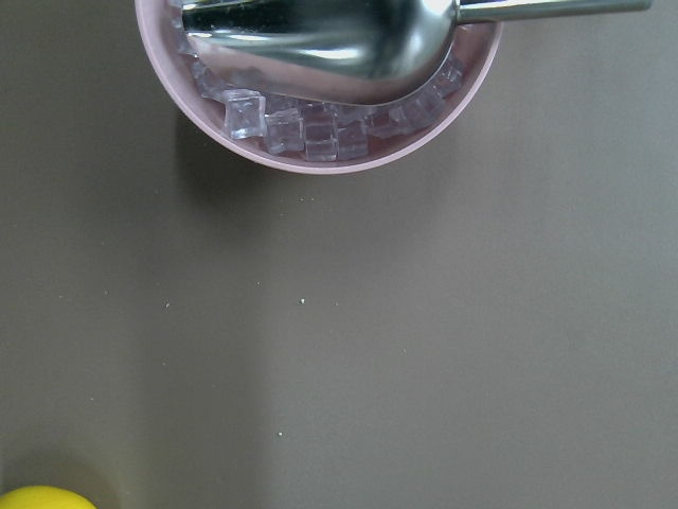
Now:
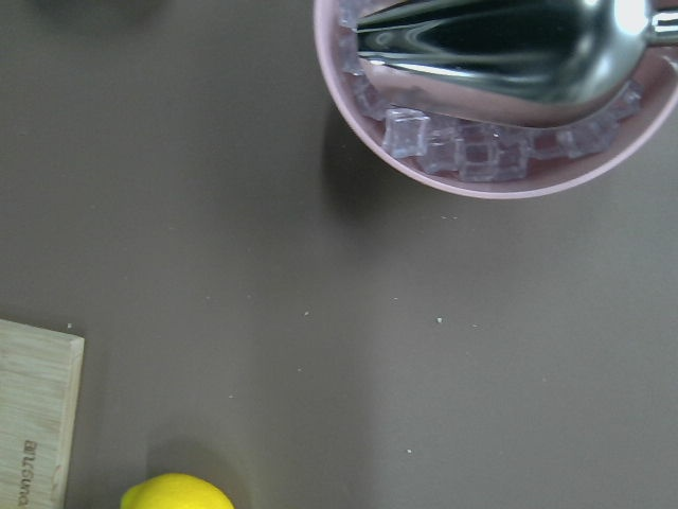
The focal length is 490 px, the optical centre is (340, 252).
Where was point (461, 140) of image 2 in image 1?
[302, 119]
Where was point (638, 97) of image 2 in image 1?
[460, 74]
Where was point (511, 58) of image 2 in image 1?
[331, 35]
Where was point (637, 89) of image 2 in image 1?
[459, 68]
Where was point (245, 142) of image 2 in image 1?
[91, 130]
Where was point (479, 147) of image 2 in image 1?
[322, 128]
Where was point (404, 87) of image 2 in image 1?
[240, 67]
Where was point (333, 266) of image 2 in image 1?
[193, 255]
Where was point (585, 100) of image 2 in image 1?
[404, 75]
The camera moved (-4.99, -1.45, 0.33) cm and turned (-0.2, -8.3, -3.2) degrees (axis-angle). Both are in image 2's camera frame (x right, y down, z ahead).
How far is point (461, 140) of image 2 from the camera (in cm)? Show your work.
Same point in image 1: (302, 119)
Lens distortion: small
Without the rotation = (302, 119) rotated by (0.2, 8.3, 3.2) degrees = (381, 117)
Disparity in x = 381 - 461 = -80 px
Pixels from centre = 381 - 340 = 41 px
Depth = (focal length * move right - pixels from centre * move ahead) / disparity = (490 * (-4.99) - 41 * 0.33) / (-80) = (-2445.1 - 13.53) / (-80) = -2458.63 / (-80) = 30.7 cm
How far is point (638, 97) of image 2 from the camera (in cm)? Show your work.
Same point in image 1: (460, 74)
Lens distortion: small
Without the rotation = (460, 74) rotated by (0.2, 8.3, 3.2) degrees = (549, 73)
Disparity in x = 549 - 638 = -89 px
Pixels from centre = 549 - 340 = 209 px
Depth = (focal length * move right - pixels from centre * move ahead) / disparity = (490 * (-4.99) - 209 * 0.33) / (-89) = (-2445.1 - 68.97) / (-89) = -2514.07 / (-89) = 28.2 cm
